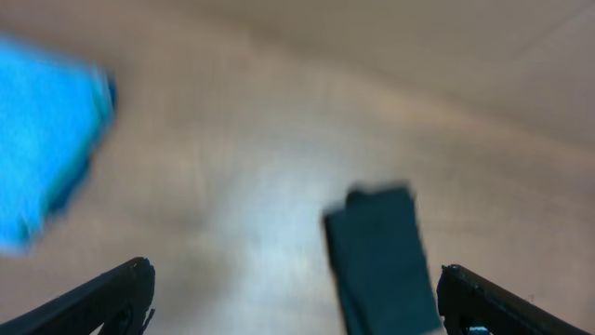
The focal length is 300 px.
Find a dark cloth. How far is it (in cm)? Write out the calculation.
Position in the image: (376, 256)
Opposite edges: (334, 274), (423, 254)
Apparent size = sqrt((423 - 334)^2 + (274 - 254)^2) = 91 px
Physical size ≈ 15.6 cm
Distance from the camera = focal length * physical size / apparent size = 300 * 15.6 / 91 = 51.4 cm
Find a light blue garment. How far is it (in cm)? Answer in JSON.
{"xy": [54, 88], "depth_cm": 37.7}
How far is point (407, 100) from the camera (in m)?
0.621
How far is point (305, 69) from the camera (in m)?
0.581
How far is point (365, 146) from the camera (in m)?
0.574
